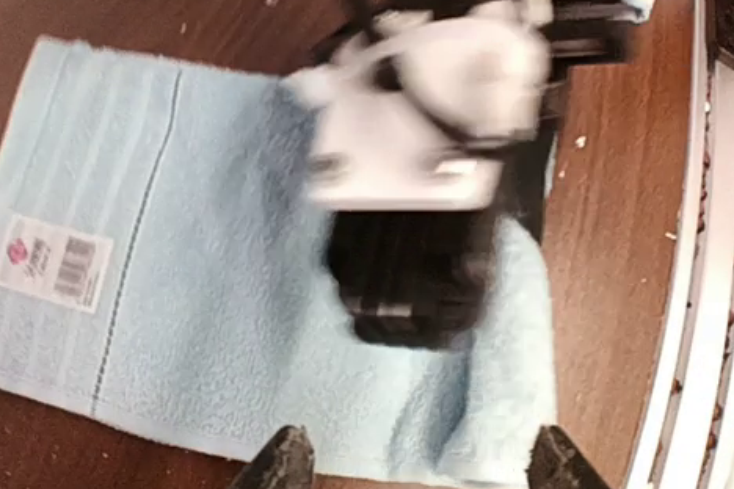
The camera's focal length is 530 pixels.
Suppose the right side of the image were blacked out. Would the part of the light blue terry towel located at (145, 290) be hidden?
No
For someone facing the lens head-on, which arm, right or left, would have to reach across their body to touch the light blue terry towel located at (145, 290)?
Left
